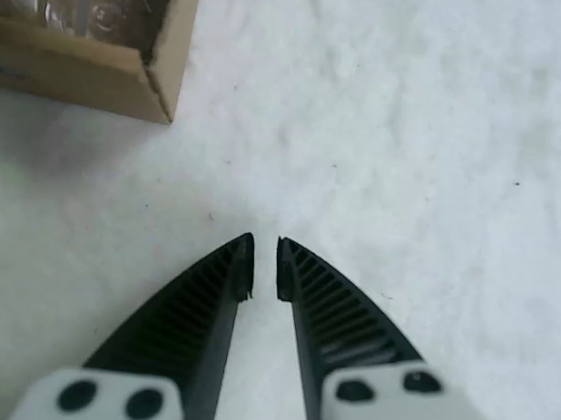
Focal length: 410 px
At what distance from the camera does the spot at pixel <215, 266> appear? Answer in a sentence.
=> The photo places the spot at pixel <215, 266> at a depth of 12.0 centimeters.
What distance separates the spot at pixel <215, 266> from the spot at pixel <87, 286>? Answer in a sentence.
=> From the spot at pixel <215, 266> to the spot at pixel <87, 286> it is 5.0 centimeters.
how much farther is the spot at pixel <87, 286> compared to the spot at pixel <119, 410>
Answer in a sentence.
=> The camera's distance to the spot at pixel <87, 286> is greater than its distance to the spot at pixel <119, 410> by 6.8 centimeters.
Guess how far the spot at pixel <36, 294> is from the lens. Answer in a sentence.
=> In this image, the depth of the spot at pixel <36, 294> is roughly 13.5 centimeters.
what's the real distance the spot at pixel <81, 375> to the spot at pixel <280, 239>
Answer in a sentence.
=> The segment joining the spot at pixel <81, 375> and the spot at pixel <280, 239> has a length of 7.2 centimeters.
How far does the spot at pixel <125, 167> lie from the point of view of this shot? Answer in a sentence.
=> Measured from the camera, the spot at pixel <125, 167> is 14.1 centimeters away.
